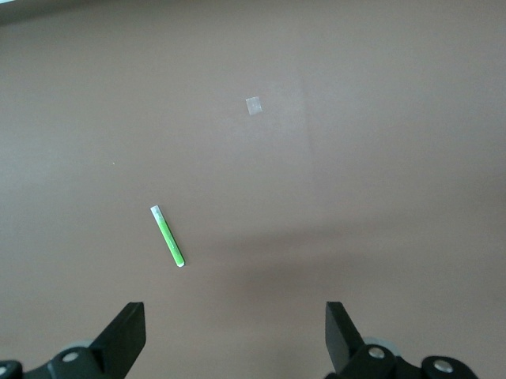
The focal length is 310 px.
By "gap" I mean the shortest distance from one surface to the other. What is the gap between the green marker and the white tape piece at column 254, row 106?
approx. 25.7 centimeters
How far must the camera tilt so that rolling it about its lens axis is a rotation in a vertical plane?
approx. 81 deg
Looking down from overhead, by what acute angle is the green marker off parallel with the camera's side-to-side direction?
approx. 64 deg
